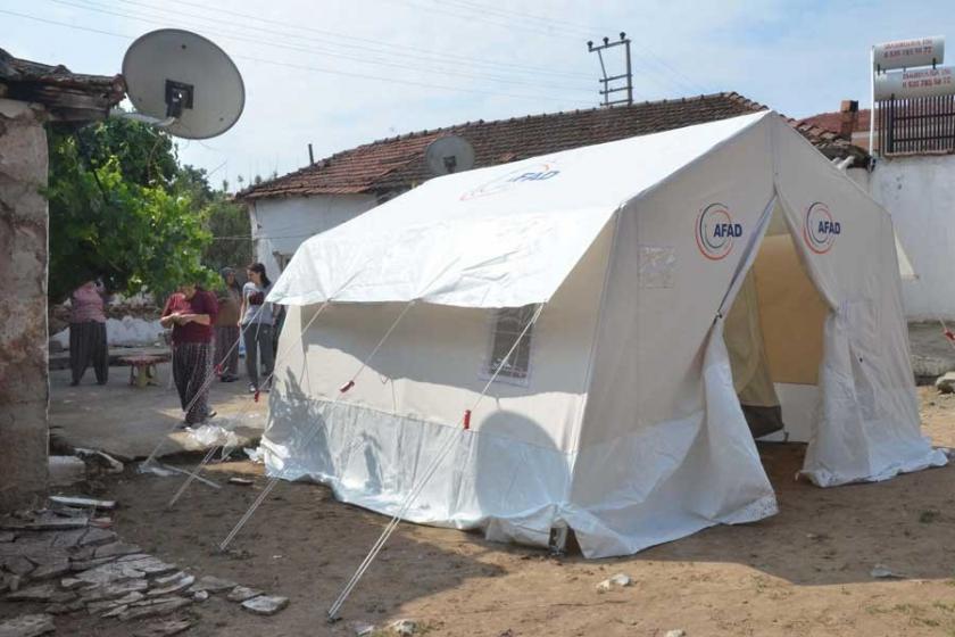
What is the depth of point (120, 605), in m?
4.469
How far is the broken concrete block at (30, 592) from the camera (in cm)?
455.9
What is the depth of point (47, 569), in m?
4.820
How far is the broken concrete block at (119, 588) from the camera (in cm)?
462.5
